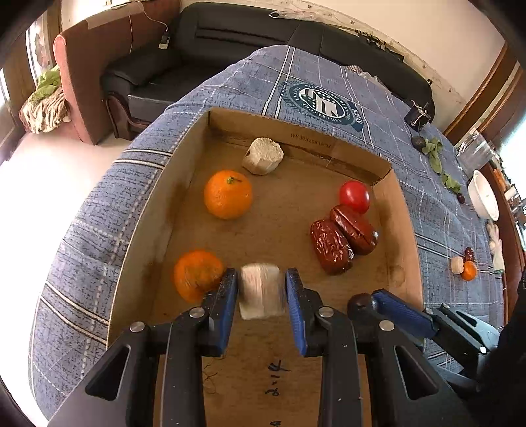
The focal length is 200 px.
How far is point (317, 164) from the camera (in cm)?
20.0
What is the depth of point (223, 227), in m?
0.148
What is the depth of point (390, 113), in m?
0.367
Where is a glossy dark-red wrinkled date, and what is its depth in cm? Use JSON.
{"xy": [335, 254], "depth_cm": 13.5}
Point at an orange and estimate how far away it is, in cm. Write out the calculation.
Location: (229, 190)
Edge pixels: (203, 194), (252, 194)
Span in pixels = 252 − 203 = 49 px
Actual span ≈ 3.4 cm
Distance from the camera = focal length × actual span ÷ span in pixels = 200 × 3.4 ÷ 49 = 13.9 cm
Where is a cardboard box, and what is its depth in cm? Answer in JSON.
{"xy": [298, 194], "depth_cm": 17.8}
